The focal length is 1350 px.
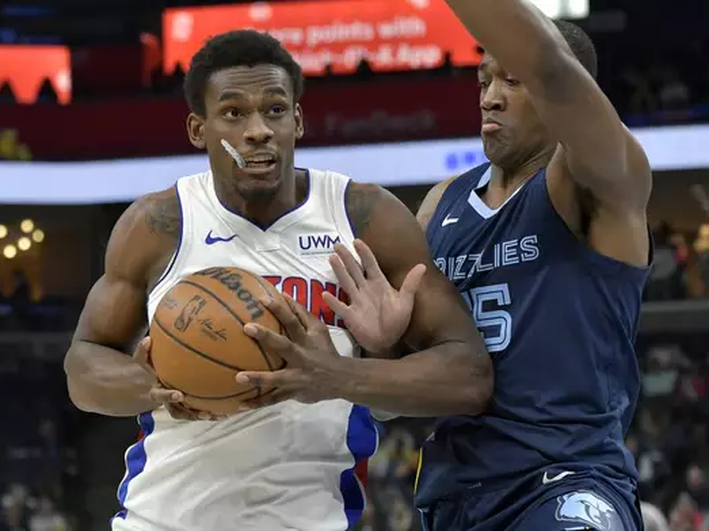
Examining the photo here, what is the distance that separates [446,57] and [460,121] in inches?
57.9

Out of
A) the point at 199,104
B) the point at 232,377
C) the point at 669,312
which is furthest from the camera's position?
the point at 669,312

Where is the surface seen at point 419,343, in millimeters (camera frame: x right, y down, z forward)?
(177, 212, 3691)

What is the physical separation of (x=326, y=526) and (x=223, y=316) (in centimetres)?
80

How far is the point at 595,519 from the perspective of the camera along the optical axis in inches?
138

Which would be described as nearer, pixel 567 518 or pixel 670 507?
pixel 567 518

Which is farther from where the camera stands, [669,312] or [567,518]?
[669,312]

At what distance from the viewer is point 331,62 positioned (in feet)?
65.4

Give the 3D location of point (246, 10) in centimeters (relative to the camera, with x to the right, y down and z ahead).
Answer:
(-163, -384, 2040)

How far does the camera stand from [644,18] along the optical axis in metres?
20.8

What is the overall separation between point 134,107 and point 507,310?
49.3ft

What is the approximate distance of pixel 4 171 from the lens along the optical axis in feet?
59.7

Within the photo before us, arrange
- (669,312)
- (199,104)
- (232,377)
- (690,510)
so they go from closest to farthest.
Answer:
1. (232,377)
2. (199,104)
3. (690,510)
4. (669,312)

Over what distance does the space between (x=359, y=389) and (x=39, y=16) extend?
21.2 m

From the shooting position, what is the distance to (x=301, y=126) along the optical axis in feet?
12.7

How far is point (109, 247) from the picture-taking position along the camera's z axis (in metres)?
3.88

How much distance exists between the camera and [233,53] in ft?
12.1

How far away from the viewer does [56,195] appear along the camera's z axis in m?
18.3

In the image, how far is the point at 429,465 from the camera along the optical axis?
13.0 feet

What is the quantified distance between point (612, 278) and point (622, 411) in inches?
15.2

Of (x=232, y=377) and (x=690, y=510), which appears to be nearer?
(x=232, y=377)

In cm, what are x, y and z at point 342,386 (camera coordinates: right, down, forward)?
(-3, 30, 333)

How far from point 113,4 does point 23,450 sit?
8.94 metres
